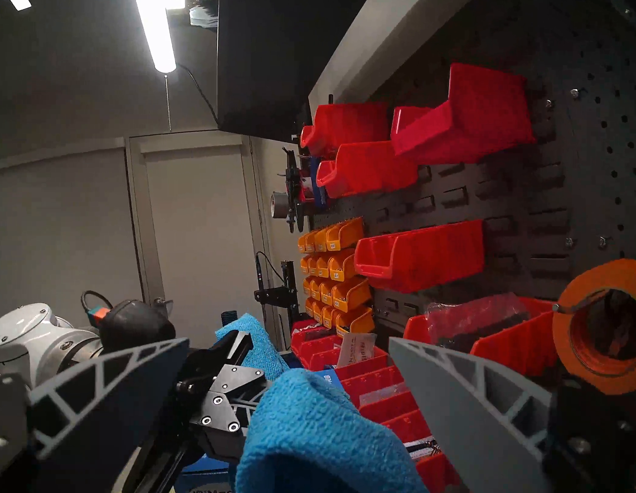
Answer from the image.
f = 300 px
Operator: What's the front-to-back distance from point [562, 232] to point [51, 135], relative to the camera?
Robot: Point [51, 135] is 179.4 cm farther back.
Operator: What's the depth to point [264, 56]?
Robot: The depth is 71.0 cm.
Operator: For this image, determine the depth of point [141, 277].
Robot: Its depth is about 233.4 cm.
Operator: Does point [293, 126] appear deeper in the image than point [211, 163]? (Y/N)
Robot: N.
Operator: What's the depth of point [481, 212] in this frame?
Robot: Its depth is about 41.3 cm.
